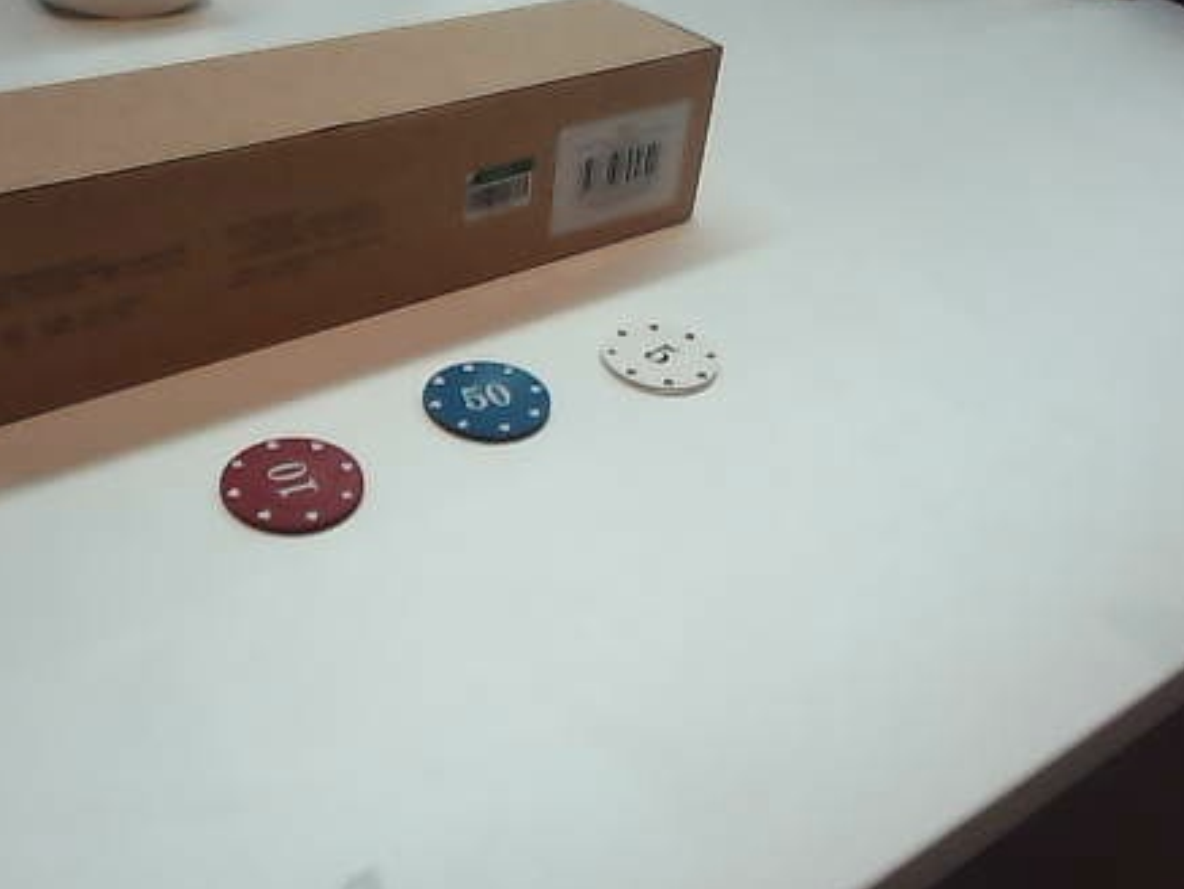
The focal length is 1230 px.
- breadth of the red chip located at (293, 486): 3.8 cm
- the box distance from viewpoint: 35.8 cm
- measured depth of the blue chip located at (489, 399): 37.1 cm
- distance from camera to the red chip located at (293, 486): 33.2 cm
